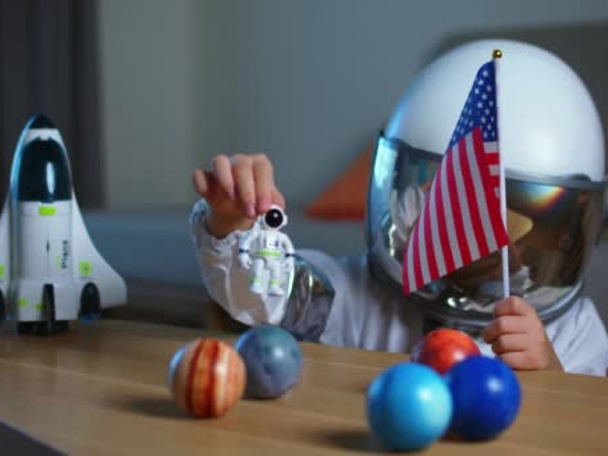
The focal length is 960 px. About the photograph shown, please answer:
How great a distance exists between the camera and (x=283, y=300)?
1.05 m

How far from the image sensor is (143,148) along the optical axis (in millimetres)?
3468

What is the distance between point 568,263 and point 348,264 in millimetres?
308

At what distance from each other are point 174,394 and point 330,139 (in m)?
2.60

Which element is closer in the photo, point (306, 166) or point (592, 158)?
point (592, 158)

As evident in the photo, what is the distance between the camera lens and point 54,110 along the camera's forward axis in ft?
9.58

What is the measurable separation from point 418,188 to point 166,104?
2461 millimetres

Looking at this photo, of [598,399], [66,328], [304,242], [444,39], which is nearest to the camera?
[598,399]

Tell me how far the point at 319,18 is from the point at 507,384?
274 centimetres

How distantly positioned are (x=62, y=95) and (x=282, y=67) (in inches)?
32.2

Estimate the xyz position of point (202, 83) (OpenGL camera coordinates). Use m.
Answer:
(-0.39, 0.55, -3.63)

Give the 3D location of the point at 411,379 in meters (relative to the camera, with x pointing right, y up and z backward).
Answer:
(0.07, -0.10, -0.64)

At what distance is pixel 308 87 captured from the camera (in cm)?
333

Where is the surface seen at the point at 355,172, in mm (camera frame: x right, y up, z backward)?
(149, 161, -2780)

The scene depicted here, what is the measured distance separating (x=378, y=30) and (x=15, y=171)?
7.22 ft

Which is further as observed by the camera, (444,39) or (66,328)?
(444,39)

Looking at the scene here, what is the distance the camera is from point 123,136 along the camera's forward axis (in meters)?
3.38

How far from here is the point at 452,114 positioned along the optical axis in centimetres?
123

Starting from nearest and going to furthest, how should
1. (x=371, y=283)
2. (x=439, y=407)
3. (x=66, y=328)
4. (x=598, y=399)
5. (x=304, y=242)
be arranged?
(x=439, y=407) → (x=598, y=399) → (x=66, y=328) → (x=371, y=283) → (x=304, y=242)

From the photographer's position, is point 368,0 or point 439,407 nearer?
point 439,407

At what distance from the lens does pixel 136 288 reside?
2506 mm

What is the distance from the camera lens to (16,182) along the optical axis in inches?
43.9

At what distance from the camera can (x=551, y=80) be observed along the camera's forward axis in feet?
4.09
